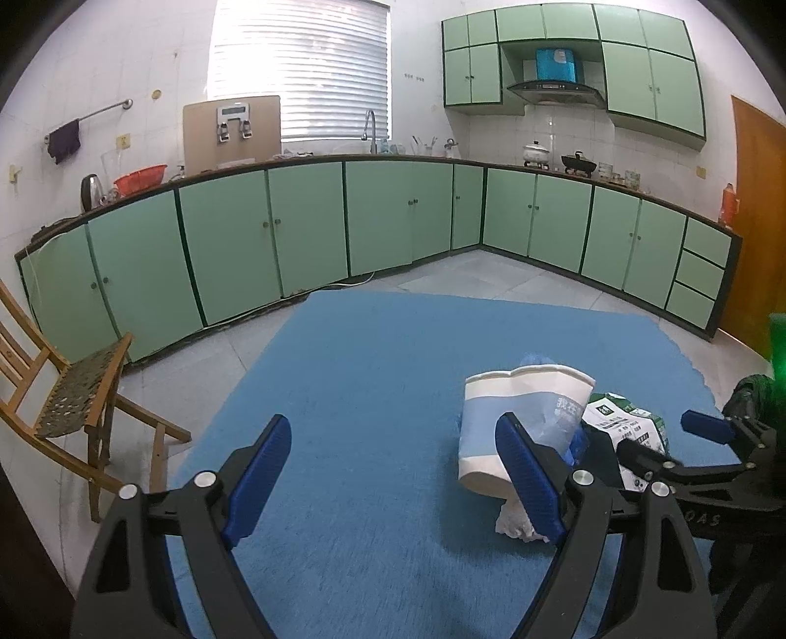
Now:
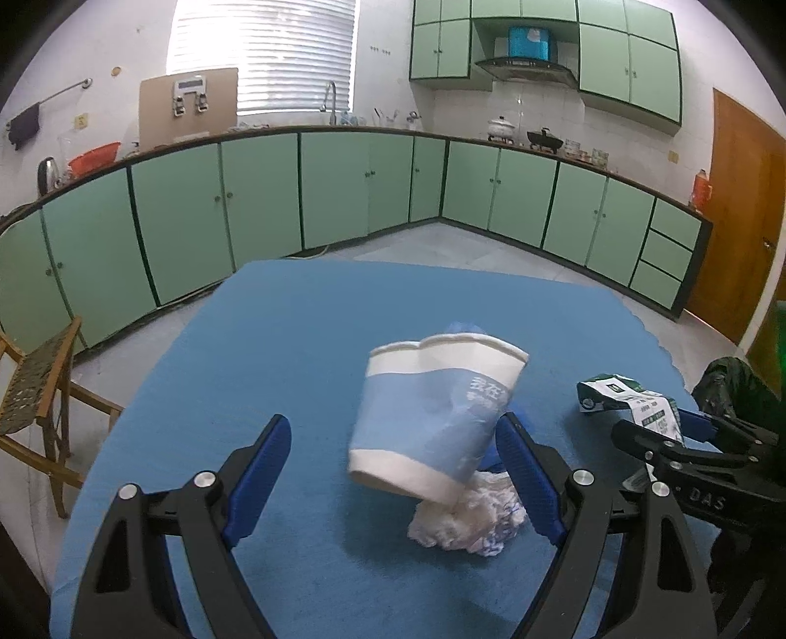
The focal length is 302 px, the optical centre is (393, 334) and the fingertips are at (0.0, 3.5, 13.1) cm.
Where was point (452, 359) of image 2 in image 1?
[540, 384]
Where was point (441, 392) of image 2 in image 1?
[535, 410]
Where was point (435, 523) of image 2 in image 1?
[521, 517]
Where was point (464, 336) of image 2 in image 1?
[548, 367]
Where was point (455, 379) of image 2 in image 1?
[544, 400]
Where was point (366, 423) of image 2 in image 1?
[470, 436]
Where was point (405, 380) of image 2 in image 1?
[501, 401]
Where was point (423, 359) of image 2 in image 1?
[516, 385]
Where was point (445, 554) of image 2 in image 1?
[524, 546]
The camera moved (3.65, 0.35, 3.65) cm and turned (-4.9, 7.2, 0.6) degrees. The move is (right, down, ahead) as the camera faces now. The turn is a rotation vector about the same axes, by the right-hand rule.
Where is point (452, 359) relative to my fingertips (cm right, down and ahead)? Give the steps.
In image 1: (540, 384)
Lens distortion: too large to triangulate
Estimated depth ≈ 12.9 cm
Right of the camera = (x - centre x) * depth / focal length = (452 - 393) * 12.9 / 302 = 2.5 cm
Down from the camera = (y - centre y) * depth / focal length = (359 - 334) * 12.9 / 302 = 1.1 cm
From the fingertips = (right, down, depth) - fingertips = (2.5, 1.1, 12.9) - (0.0, 3.5, 13.1) = (2.5, -2.4, -0.2) cm
Would closing now pinch that exact spot? no
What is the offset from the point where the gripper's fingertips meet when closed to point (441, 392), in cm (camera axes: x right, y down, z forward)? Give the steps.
In image 1: (535, 410)
Lens distortion: too large to triangulate
Estimated depth ≈ 12.1 cm
Right of the camera = (x - centre x) * depth / focal length = (441 - 393) * 12.1 / 302 = 1.9 cm
Down from the camera = (y - centre y) * depth / focal length = (392 - 334) * 12.1 / 302 = 2.3 cm
From the fingertips = (right, down, depth) - fingertips = (1.9, 2.3, 12.1) - (0.0, 3.5, 13.1) = (1.9, -1.2, -1.0) cm
Would closing now pinch that exact spot? maybe
